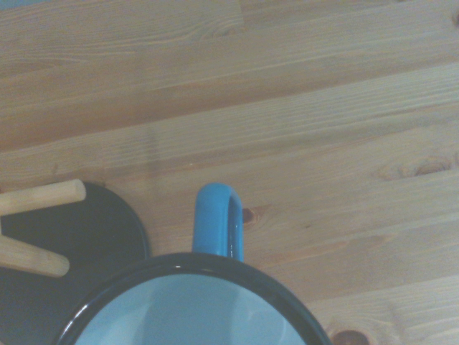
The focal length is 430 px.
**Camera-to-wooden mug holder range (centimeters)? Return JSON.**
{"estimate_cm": 28.9}

